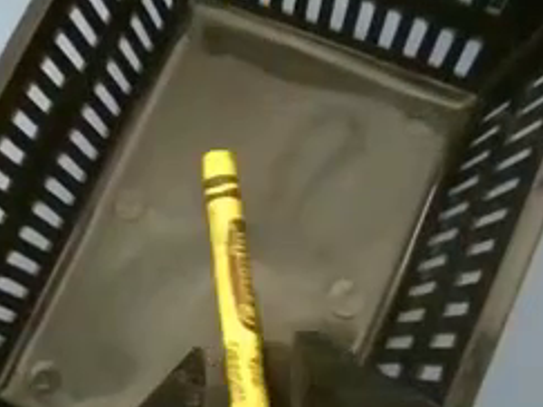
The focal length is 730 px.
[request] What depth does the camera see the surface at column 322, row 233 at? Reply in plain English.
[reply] Maybe 0.192 meters.
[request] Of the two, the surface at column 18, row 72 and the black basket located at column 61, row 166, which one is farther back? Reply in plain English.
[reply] The black basket located at column 61, row 166, I'd say.
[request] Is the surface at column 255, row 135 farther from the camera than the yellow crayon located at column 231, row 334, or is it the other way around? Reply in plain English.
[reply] The surface at column 255, row 135 is deeper.
